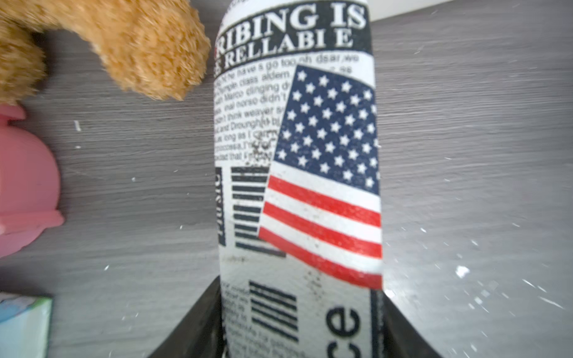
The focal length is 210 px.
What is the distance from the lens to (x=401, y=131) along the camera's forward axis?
0.19m

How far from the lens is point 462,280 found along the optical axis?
191mm

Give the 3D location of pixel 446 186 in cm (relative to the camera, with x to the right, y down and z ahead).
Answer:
(15.1, 0.7, 19.4)

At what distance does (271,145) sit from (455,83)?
233 millimetres

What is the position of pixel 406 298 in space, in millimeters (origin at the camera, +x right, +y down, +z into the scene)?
(108, 100, 188)

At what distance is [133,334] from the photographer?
0.18 meters

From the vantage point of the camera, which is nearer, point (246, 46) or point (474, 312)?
point (246, 46)

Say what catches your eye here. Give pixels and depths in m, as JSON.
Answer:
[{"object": "teddy bear", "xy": [147, 40], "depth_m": 0.124}, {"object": "grey tabletop", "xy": [469, 154], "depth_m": 0.196}, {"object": "newspaper-print case", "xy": [295, 154], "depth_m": 0.059}]

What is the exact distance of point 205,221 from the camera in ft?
0.61

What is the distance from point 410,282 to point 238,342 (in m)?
0.18

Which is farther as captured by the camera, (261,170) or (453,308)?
(453,308)

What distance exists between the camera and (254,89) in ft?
0.21

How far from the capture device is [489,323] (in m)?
0.19

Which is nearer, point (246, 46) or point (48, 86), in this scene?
point (246, 46)

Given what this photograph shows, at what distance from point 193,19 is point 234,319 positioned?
0.17 meters

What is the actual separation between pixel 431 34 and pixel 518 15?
10.1cm

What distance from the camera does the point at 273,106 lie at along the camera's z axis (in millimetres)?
61

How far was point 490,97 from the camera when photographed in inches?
7.88
